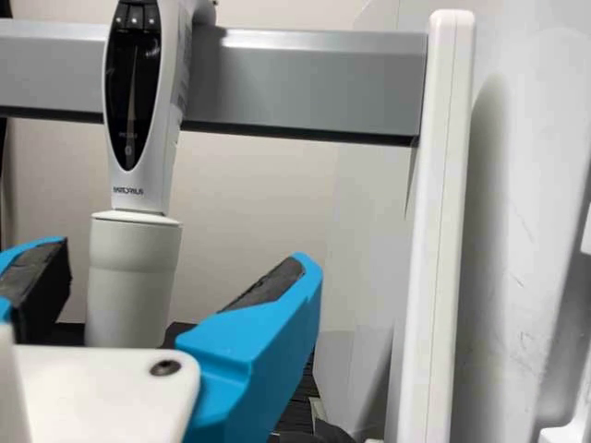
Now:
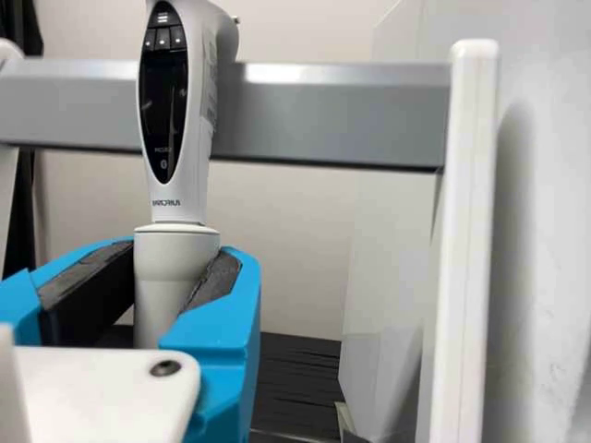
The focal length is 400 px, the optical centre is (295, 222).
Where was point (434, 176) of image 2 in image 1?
[409, 149]
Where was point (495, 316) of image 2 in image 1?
[467, 291]
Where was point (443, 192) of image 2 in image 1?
[418, 161]
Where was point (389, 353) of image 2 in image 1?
[362, 339]
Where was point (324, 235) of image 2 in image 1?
[302, 233]
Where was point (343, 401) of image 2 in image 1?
[317, 396]
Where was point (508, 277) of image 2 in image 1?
[480, 251]
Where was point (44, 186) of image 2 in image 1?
[12, 178]
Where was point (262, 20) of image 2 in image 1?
[243, 16]
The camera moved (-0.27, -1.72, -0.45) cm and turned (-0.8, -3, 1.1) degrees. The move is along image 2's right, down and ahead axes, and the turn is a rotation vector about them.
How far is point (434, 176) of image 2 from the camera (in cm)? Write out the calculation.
Same point in image 1: (409, 149)
Lens distortion: small
Corrected for the turn = (409, 149) rotated by (0.8, 3, -1.1) degrees = (431, 140)
Shift in y = 140 - 176 = -36 px
Pixels from centre = 140 - 222 = -82 px
Depth = (focal length · move down - pixels from centre · move ahead) / shift = (400 · (-1.72) - (-82) · (-0.45)) / (-36) = (-688 - 36.9) / (-36) = -724.9 / (-36) = 20.1 cm
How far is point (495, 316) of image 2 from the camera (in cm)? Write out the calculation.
Same point in image 1: (467, 291)
Lens distortion: small
Corrected for the turn = (467, 291) rotated by (0.8, 3, -1.1) degrees = (493, 283)
Shift in y = 283 - 316 = -33 px
Pixels from centre = 283 - 222 = 61 px
Depth = (focal length · move down - pixels from centre · move ahead) / shift = (400 · (-1.72) - 61 · (-0.45)) / (-33) = (-688 - (-27.45)) / (-33) = -660.55 / (-33) = 20.0 cm
